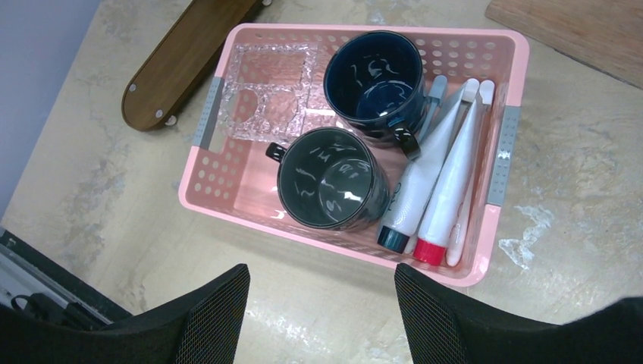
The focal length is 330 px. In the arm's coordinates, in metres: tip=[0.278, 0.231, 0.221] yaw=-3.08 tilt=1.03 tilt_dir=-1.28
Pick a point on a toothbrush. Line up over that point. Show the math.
Toothbrush: pixel (437, 91)
Spot straight below the gripper: (394, 269)
Offset right in the image ~ 0.059 m
Offset up in the image ~ 0.176 m
Image right, in the arm's axes = (cos(yaw), sin(yaw)) = (cos(-3.08), sin(-3.08)) = (-0.998, -0.062)
Image up, in the arm's axes = (-sin(yaw), cos(yaw)) = (0.062, -0.998)
Move = offset right * image right + offset up * image up = 0.059 * (-0.998, -0.062) + 0.176 * (0.062, -0.998) = (-0.048, -0.179) m
Goal = tip + move = (0.278, 0.231) + (-0.048, -0.179) = (0.230, 0.052) m
Length of the move = sqrt((-0.048)**2 + (-0.179)**2) = 0.185 m
Lined up already (within 0.02 m)? 0.185 >= 0.02, so no
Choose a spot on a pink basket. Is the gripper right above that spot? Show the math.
Pink basket: pixel (220, 177)
Spot straight below the gripper: (394, 269)
Offset right in the image ~ -0.186 m
Offset up in the image ~ 0.105 m
Image right, in the arm's axes = (cos(yaw), sin(yaw)) = (cos(-3.08), sin(-3.08)) = (-0.998, -0.062)
Image up, in the arm's axes = (-sin(yaw), cos(yaw)) = (0.062, -0.998)
Move = offset right * image right + offset up * image up = -0.186 * (-0.998, -0.062) + 0.105 * (0.062, -0.998) = (0.192, -0.093) m
Goal = tip + move = (0.278, 0.231) + (0.192, -0.093) = (0.470, 0.138) m
Length of the move = sqrt(0.192**2 + (-0.093)**2) = 0.213 m
Lined up (within 0.02 m)? 0.213 >= 0.02, so no
